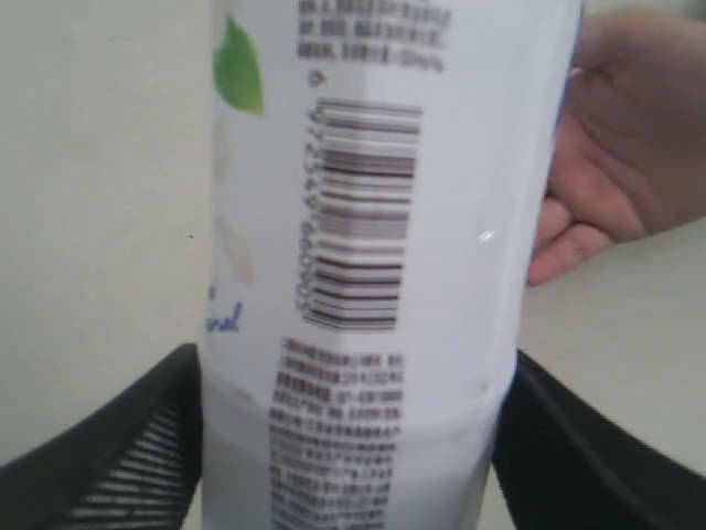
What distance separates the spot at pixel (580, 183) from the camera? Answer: 24.4 cm.
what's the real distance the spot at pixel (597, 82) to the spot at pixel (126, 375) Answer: 28.5 cm.
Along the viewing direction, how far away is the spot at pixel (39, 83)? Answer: 31.1 cm.
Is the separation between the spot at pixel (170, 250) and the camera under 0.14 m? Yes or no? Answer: No.
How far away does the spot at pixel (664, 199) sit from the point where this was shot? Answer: 23.5 cm.
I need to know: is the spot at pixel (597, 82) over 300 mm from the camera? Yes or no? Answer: No.
